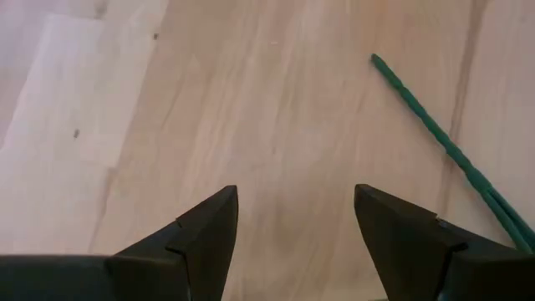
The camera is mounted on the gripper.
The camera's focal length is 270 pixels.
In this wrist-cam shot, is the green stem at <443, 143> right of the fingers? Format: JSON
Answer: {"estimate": true}
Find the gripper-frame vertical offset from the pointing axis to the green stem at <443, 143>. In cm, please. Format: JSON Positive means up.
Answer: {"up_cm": 1.3}
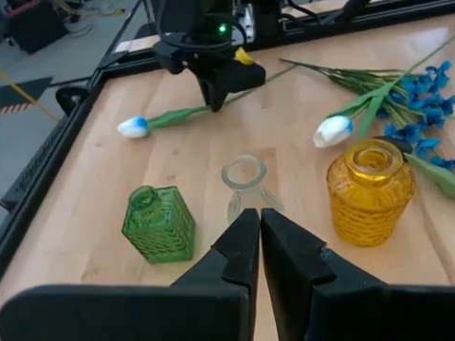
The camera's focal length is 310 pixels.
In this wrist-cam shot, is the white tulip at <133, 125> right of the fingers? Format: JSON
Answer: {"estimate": false}
